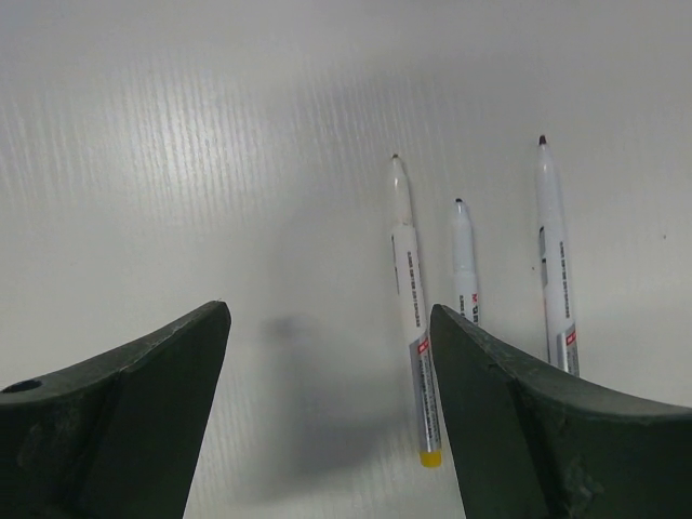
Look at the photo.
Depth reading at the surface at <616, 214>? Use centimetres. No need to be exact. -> 17
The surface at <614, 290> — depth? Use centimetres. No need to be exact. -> 17
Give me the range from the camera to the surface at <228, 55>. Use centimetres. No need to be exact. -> 18
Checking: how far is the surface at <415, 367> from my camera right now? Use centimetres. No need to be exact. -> 18
